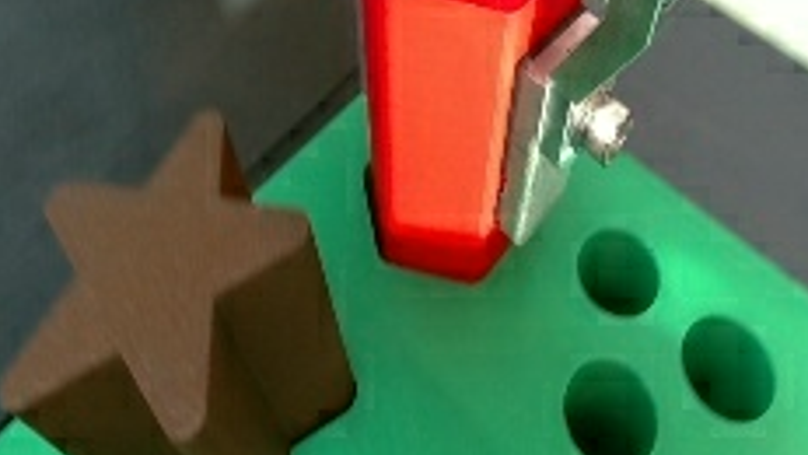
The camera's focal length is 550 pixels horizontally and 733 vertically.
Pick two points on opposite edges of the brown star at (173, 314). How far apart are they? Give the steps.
Actual span ≈ 5.6 cm
Opposite edges: (69, 288), (343, 358)
Apparent span = √((343 − 69)² + (358 − 288)²) = 283 px
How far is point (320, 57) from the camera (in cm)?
25.2
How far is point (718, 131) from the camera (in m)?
0.24
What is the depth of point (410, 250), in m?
0.15
